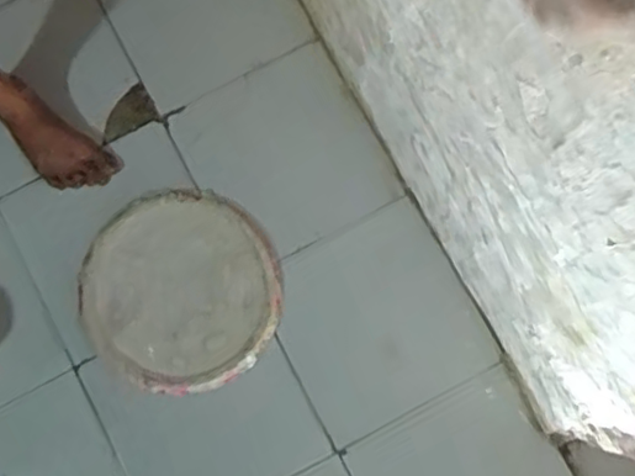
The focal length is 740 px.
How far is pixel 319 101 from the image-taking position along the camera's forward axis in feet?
4.065

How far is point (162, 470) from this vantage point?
1.095m

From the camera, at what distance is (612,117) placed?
540 mm

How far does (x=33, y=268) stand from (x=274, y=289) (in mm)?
389

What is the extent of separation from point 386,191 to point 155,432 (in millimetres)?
528

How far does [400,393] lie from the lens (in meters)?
1.157

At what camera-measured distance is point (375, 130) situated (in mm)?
1191

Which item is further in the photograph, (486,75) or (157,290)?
(157,290)

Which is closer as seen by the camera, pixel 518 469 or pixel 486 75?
pixel 486 75

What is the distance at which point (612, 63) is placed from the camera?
509mm

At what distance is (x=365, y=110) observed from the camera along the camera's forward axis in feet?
3.885

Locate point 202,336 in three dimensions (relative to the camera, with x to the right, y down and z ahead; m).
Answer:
(-0.178, 0.152, 1.131)

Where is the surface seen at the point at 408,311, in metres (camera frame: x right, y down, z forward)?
(0.145, 0.117, 1.187)

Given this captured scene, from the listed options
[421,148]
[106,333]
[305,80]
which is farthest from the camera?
[305,80]

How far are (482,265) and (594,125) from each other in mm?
486

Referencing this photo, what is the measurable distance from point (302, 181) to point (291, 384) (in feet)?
1.081

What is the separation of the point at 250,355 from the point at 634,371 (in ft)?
1.865

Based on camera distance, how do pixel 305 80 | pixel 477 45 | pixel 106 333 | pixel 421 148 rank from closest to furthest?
pixel 477 45
pixel 421 148
pixel 106 333
pixel 305 80

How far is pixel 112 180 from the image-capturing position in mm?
1162

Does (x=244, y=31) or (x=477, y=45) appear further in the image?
(x=244, y=31)

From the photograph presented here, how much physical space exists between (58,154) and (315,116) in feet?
1.397

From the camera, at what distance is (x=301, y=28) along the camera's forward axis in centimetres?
126.4

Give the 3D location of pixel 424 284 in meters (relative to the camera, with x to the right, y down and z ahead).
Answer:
(0.172, 0.074, 1.194)
